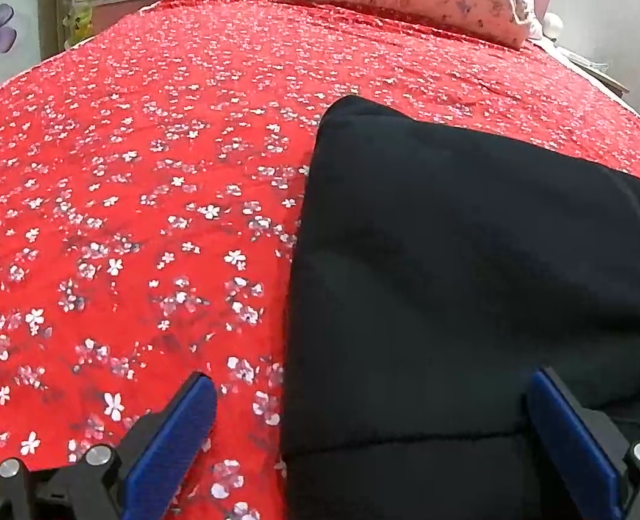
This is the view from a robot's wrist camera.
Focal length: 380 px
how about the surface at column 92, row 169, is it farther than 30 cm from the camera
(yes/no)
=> No.
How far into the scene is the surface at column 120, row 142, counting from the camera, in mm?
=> Maybe 246 mm.
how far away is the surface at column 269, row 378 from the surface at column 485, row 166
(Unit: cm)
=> They're about 14.6 cm apart.
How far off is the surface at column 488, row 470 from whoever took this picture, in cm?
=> It's roughly 8.8 cm from the lens.
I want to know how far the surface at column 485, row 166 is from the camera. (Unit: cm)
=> Approximately 17.6 cm.
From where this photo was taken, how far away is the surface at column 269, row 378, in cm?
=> Roughly 13.2 cm from the viewpoint.
